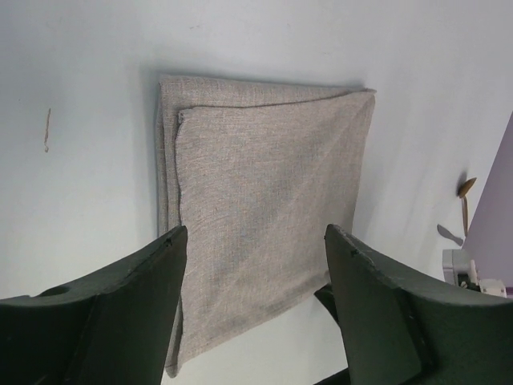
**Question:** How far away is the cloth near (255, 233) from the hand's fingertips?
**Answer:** roughly 15 centimeters

